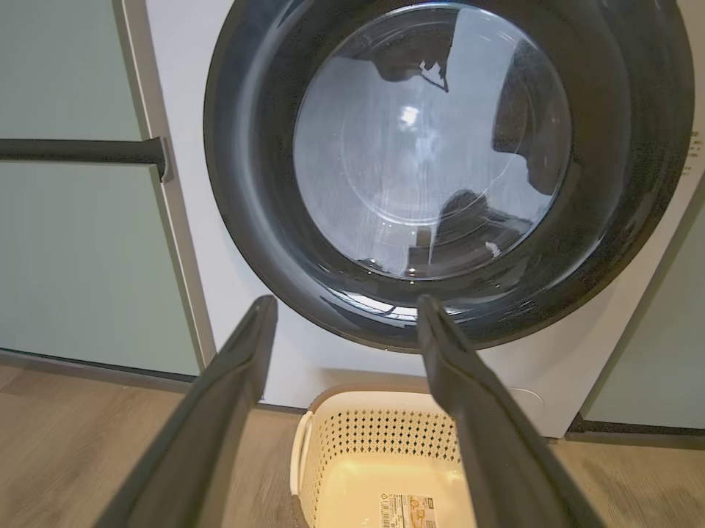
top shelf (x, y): Not found.
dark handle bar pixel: (26, 149)
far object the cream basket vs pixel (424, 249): cream basket
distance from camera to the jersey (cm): Can't see any jersey.
